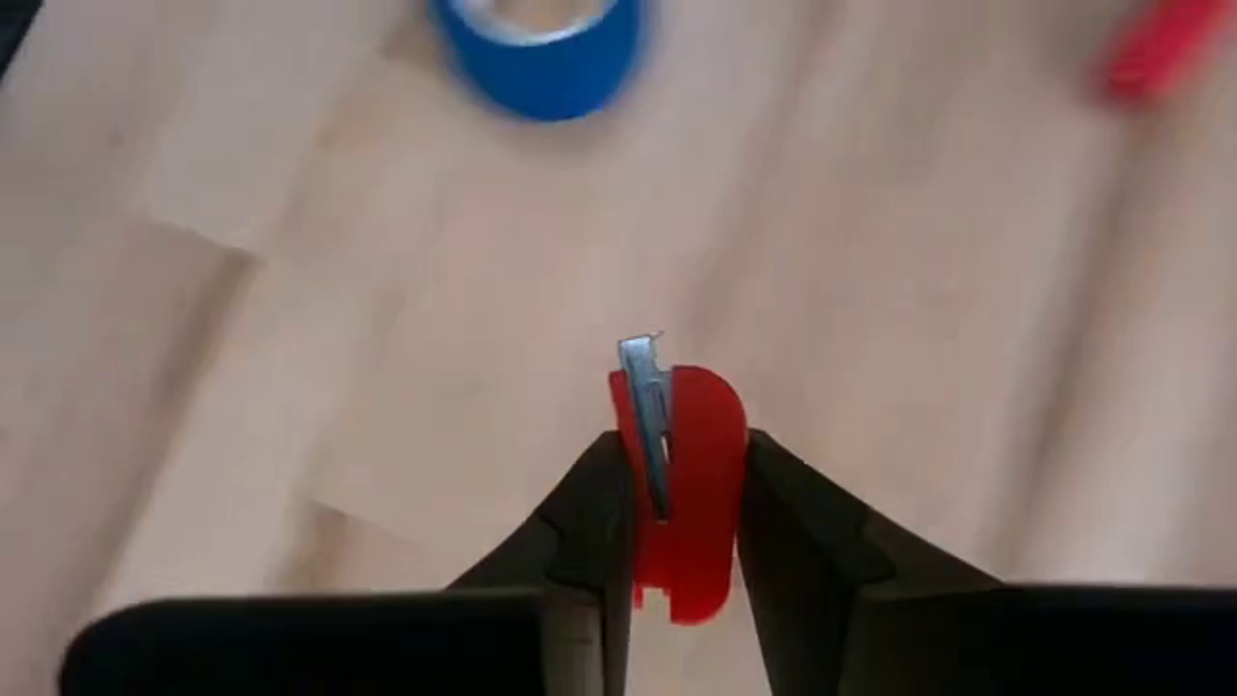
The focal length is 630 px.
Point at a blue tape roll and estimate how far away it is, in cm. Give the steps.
Pixel: (551, 76)
Opposite edges: (455, 60), (634, 60)
Size in the image = 634 - 455 = 179 px
True size ≈ 5.4 cm
Distance = focal length * true size / size in the image = 630 * 5.4 / 179 = 19.0 cm
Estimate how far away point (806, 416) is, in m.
0.181
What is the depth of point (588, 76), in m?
0.184
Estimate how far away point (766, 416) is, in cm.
18.1
